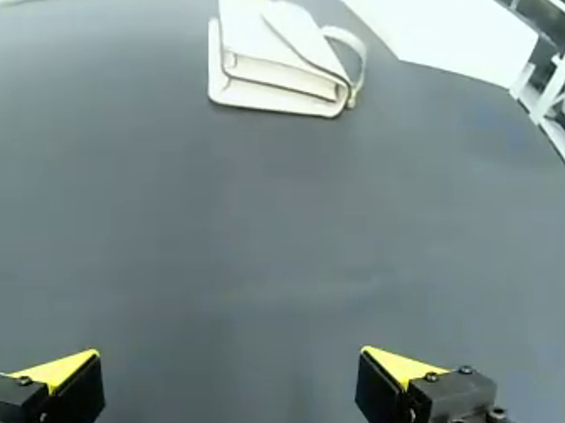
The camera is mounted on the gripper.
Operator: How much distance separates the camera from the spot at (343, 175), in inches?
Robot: Roughly 12.4 inches
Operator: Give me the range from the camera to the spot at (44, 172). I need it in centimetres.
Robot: Roughly 24.7 centimetres
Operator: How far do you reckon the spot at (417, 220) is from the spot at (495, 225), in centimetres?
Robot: Roughly 10.9 centimetres
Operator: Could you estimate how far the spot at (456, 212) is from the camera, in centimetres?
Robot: Roughly 32.6 centimetres
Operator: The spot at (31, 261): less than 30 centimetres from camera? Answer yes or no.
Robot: Yes
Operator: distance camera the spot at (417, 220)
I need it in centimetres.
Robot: Roughly 30.4 centimetres
